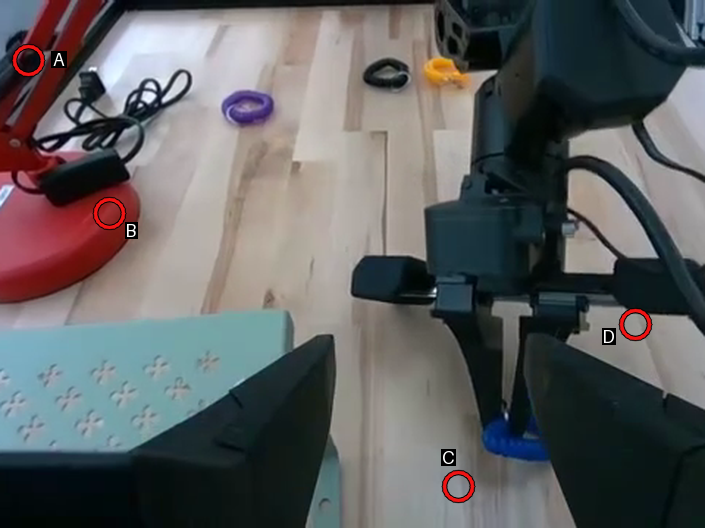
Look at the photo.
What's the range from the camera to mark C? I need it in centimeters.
25.7 centimetres from the camera.

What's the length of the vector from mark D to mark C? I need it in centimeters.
Close to 16.4 centimetres.

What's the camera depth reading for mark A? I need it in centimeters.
It's 32.6 centimetres away.

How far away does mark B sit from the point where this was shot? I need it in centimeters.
Depth: 38.7 centimetres.

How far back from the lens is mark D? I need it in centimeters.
30.8 centimetres from the camera.

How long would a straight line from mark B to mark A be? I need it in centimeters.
Looks like 11.3 centimetres.

